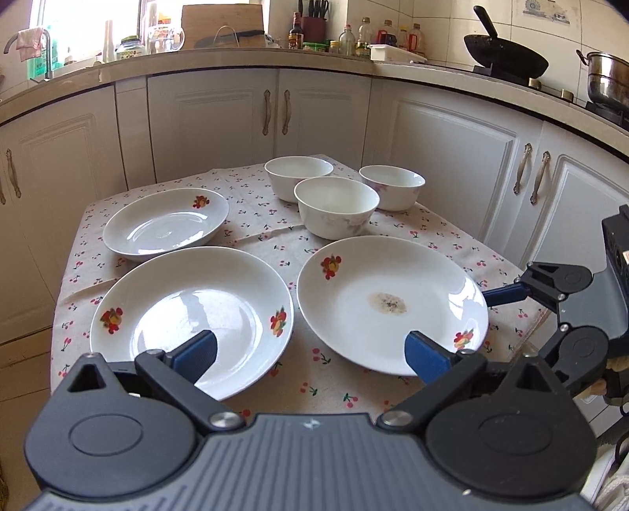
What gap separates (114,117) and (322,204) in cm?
61.2

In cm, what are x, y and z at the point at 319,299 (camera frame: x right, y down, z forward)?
(0.7, 3.2, 27.2)

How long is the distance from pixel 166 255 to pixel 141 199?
0.606 ft

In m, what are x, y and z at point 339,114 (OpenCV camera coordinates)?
(0.094, -0.520, 0.920)

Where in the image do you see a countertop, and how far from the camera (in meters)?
(244, 59), 0.618 meters

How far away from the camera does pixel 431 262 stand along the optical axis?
0.31 metres

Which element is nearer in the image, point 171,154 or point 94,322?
point 94,322

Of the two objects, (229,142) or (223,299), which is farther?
(229,142)

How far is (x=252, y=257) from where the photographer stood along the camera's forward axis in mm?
280

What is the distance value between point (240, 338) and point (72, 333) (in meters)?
0.18

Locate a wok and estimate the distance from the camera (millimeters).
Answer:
[507,55], 560 millimeters

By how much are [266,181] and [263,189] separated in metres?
0.04

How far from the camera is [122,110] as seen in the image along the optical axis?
555 millimetres

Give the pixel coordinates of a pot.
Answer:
[607, 80]

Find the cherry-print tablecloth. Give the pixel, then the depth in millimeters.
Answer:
[307, 377], 218 millimeters

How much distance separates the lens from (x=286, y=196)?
443mm

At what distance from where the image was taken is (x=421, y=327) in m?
0.26

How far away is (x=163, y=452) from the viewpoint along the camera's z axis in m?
0.04

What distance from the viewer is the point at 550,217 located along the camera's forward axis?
541 millimetres

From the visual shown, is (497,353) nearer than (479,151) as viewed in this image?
Yes

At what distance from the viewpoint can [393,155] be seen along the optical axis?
3.143 ft

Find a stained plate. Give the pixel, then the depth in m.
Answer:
(388,303), 0.281 m
